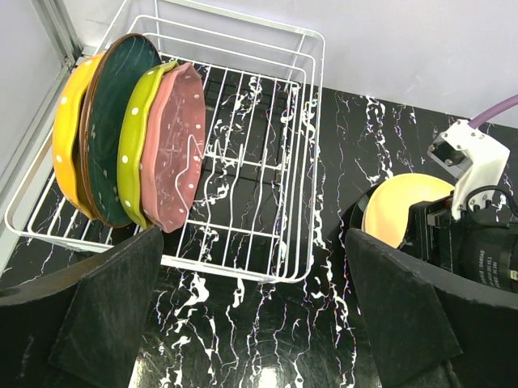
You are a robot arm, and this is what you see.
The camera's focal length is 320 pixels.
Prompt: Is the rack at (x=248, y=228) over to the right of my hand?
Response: No

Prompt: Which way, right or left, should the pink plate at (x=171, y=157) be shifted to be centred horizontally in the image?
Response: Right

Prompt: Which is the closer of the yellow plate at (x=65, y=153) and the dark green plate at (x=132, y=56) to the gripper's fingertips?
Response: The yellow plate

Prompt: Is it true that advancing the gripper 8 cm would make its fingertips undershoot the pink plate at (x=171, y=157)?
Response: Yes

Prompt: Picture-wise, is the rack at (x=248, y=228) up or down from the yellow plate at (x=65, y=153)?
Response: Down

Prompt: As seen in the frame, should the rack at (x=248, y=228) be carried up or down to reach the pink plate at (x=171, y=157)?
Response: Up

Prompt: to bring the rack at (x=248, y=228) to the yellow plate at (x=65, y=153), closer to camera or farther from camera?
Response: Closer

